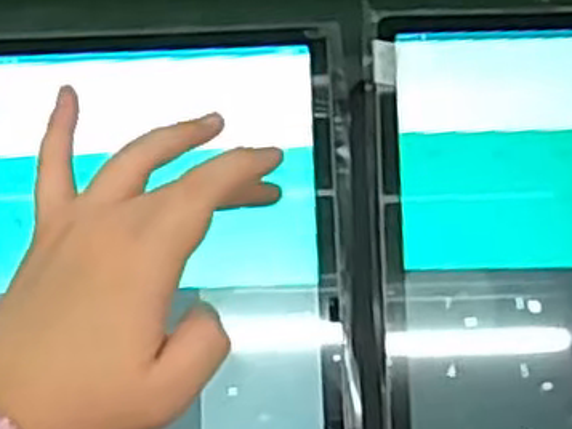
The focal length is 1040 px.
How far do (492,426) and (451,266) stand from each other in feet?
0.229

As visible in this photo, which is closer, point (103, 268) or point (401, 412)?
point (103, 268)

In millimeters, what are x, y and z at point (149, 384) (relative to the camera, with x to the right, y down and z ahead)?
(-48, 60, 361)

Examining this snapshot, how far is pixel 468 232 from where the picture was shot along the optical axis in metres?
0.459

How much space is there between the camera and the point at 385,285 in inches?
17.75

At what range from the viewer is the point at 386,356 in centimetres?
44.4

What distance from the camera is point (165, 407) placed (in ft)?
1.202

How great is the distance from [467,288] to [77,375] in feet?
0.593

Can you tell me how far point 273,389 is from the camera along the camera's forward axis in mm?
439

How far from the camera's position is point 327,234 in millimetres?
456

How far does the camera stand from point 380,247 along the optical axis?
1.491ft

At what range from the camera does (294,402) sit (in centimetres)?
43.8

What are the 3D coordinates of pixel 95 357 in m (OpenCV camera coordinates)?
(-0.065, 0.049, 0.353)

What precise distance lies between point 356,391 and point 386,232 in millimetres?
70

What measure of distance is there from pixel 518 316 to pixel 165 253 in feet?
0.550

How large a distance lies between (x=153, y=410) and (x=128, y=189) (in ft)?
0.283

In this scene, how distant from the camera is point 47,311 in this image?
365 mm

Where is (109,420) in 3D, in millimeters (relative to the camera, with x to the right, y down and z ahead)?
(-62, 72, 361)

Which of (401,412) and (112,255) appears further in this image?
(401,412)

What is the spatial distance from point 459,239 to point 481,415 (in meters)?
0.076
